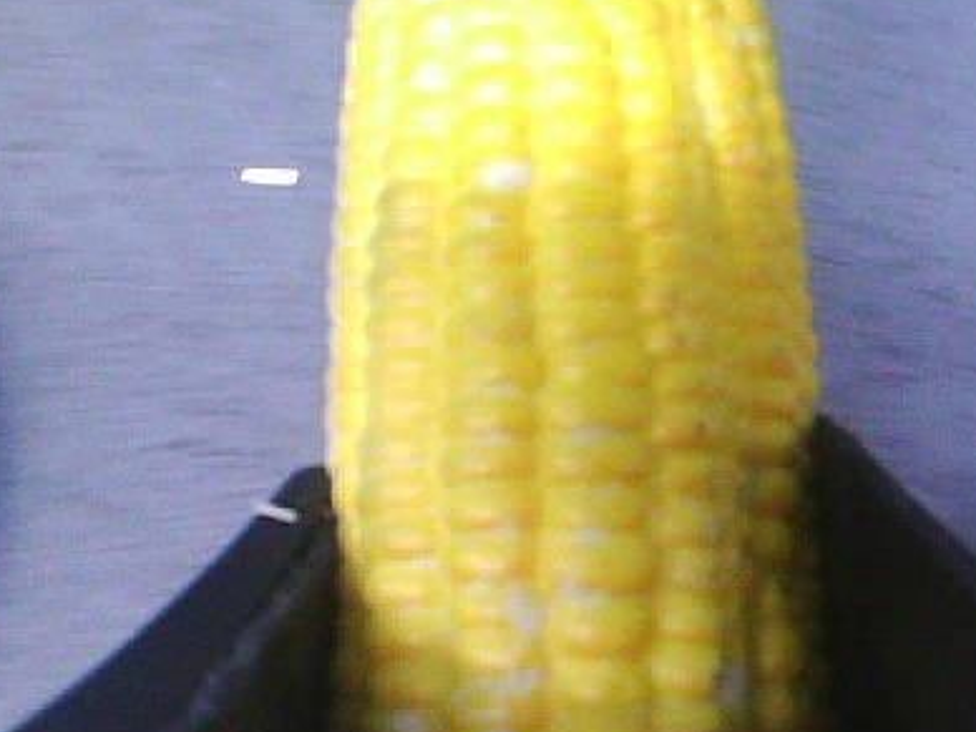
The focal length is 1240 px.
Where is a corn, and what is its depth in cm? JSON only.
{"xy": [574, 348], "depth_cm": 9.2}
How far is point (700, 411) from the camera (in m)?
0.094
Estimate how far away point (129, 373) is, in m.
0.263
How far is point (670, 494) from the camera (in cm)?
9.0
